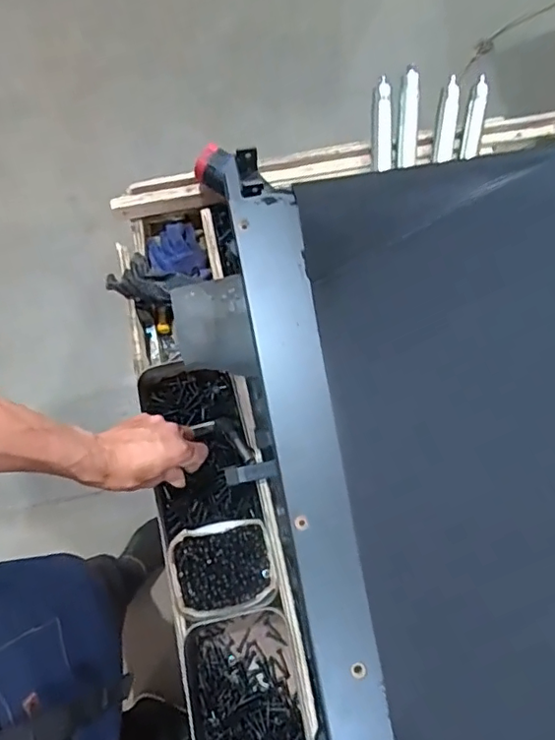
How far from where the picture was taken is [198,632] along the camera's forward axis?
2.300 ft

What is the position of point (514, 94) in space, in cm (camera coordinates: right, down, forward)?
(73.6, -85.5, 171.3)

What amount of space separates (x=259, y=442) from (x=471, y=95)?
2.049 feet

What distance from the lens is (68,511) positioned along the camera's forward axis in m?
1.276

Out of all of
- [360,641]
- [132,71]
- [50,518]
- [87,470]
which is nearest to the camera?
[360,641]

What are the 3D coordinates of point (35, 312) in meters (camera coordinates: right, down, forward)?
(-0.734, -0.175, 1.674)

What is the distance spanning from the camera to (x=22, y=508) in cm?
127.4

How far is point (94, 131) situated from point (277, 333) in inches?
55.03

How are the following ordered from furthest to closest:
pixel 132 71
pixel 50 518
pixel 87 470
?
1. pixel 132 71
2. pixel 50 518
3. pixel 87 470

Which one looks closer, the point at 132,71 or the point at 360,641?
the point at 360,641

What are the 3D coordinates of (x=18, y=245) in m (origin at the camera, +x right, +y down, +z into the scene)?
(-0.754, -0.362, 1.603)

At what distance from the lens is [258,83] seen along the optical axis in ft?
5.354

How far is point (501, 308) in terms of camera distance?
1.801 ft

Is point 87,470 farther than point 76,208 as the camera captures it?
No

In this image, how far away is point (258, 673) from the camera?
0.696 m

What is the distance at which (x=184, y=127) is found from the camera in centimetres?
168.7

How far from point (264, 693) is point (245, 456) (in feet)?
0.971

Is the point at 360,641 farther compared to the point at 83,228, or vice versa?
the point at 83,228

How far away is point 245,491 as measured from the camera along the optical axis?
0.705 meters

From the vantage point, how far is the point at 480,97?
0.852m

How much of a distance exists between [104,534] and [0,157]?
109.1cm

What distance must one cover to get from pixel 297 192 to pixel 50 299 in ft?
4.537

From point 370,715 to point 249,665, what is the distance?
13.94 inches
